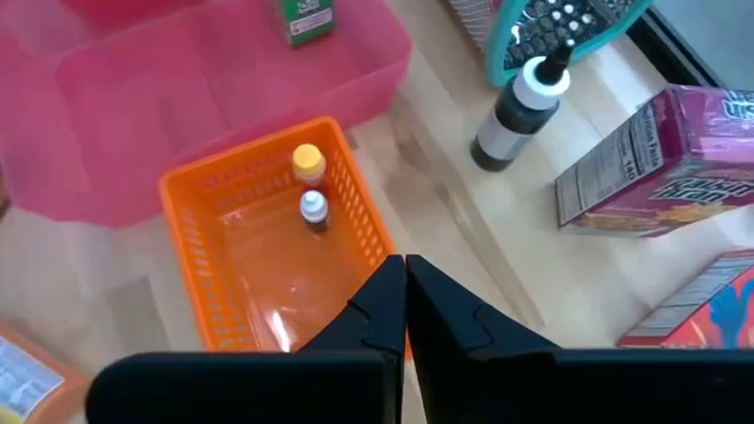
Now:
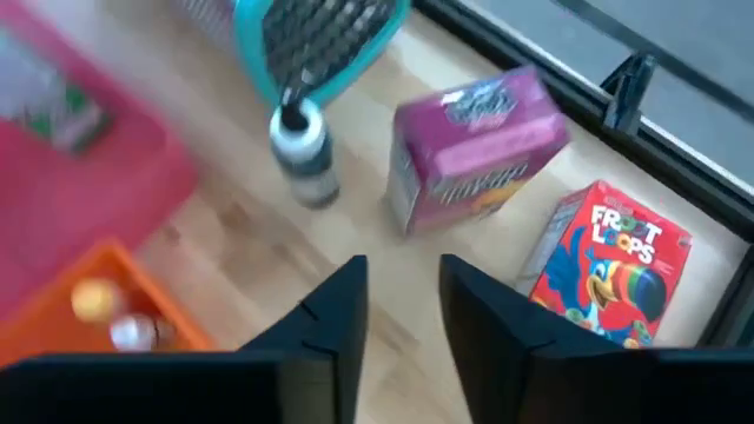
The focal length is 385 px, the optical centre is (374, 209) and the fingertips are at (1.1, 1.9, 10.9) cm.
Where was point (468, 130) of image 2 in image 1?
[742, 122]
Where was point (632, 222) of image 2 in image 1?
out of view
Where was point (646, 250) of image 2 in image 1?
out of view
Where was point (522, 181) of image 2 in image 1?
[721, 210]
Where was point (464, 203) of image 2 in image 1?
[659, 207]
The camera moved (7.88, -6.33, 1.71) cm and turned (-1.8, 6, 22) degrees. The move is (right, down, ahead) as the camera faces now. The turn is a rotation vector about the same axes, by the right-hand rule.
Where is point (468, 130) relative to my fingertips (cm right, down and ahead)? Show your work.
Same point in image 1: (742, 122)
Lens distortion: small
Corrected for the turn = (742, 122) rotated by (1.8, -6, -22) degrees = (621, 2)
Shift in x = 621 - 468 = 153 px
Pixels from centre = 621 - 374 = 247 px
Depth = (focal length * move right - pixels from centre * move ahead) / shift = (385 * 7.88 - 247 * 1.71) / 153 = (3033.8 - 422.37) / 153 = 2611.43 / 153 = 17.1 cm
Right of the camera = (x - centre x) * depth / focal length = (468 - 374) * 17.1 / 385 = 4.2 cm
Down from the camera = (y - centre y) * depth / focal length = (130 - 209) * 17.1 / 385 = -3.5 cm
Offset = (right, down, depth) - fingertips = (4.2, -3.5, 17.1) - (1.1, 1.9, 10.9) = (3.1, -5.4, 6.2) cm
Is that point where the fingertips would close? no
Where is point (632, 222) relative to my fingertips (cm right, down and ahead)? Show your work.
Same point in image 1: out of view, so can't triangulate
Depth by eye ~ 24.5 cm
Right of the camera ~ 16.6 cm
Down from the camera ~ 0.8 cm
Offset = (right, down, depth) - fingertips = (16.6, 0.8, 24.5) - (1.1, 1.9, 10.9) = (15.5, -1.1, 13.6) cm
Is that point where the fingertips would close? no
